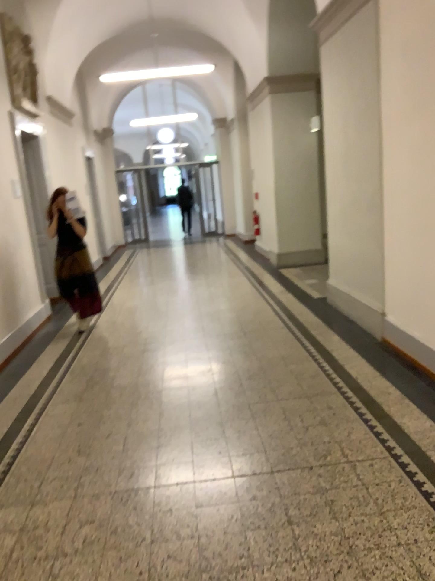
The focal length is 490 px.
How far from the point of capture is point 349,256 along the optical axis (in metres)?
4.86

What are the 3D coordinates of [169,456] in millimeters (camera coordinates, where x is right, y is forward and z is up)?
(-272, 2742, -938)

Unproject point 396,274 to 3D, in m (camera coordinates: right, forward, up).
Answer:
(1.40, 3.84, 0.11)

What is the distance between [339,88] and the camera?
4.53m

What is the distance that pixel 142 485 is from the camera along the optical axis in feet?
8.16

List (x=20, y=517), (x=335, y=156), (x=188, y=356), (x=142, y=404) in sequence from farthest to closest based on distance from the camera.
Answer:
(x=335, y=156)
(x=188, y=356)
(x=142, y=404)
(x=20, y=517)

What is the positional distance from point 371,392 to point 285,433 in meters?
0.79

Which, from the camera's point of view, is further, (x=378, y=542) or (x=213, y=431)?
(x=213, y=431)

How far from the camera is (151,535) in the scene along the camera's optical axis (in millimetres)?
2125

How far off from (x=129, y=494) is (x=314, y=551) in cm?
95

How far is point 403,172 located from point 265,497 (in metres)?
2.51

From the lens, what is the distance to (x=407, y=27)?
3.41 meters

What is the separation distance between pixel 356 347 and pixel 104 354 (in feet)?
7.58

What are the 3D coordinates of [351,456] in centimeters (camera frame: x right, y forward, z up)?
(70, 258, -88)

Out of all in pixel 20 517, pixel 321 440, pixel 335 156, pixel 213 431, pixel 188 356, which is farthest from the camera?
pixel 335 156

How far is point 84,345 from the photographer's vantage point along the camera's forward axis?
4992 mm

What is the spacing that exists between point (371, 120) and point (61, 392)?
332cm

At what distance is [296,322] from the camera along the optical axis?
196 inches

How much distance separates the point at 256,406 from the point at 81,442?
3.73ft

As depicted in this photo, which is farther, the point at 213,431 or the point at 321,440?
the point at 213,431

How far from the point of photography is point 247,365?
403cm

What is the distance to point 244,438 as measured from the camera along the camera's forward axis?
2867 mm

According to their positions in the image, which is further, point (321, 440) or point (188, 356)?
point (188, 356)
